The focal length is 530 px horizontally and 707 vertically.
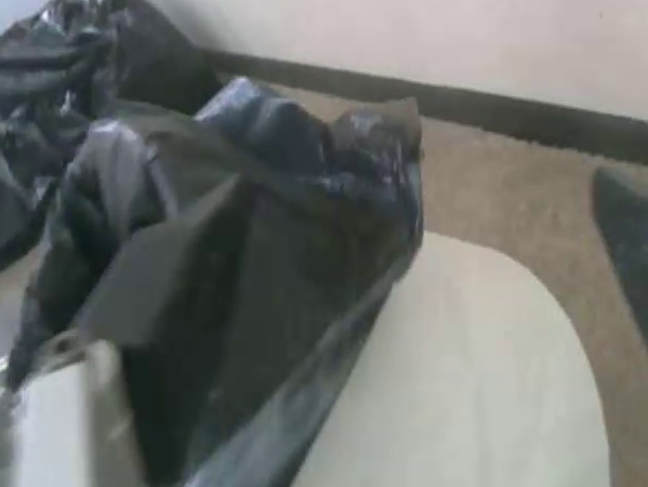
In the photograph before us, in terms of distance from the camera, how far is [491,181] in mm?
707

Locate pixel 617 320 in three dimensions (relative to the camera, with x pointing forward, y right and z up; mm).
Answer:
(536, 313, -62)

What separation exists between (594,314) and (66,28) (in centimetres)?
90.2

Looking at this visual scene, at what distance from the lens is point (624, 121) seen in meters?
0.561

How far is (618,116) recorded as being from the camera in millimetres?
564

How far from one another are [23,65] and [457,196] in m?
0.756

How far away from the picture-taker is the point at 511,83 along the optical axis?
642mm

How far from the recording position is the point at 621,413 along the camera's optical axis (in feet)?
1.640

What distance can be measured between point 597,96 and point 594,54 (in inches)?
2.19

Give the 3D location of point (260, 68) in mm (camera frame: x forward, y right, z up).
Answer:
(1123, -132, 281)

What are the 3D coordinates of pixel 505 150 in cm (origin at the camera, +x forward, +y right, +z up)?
(71.2, 25.6, 9.7)

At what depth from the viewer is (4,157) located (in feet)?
3.185

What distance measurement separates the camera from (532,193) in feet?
2.167

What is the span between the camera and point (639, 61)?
0.492 m

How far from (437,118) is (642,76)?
1.129 ft

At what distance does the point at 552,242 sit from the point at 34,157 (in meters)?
0.875

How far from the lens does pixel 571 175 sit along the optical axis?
635 millimetres
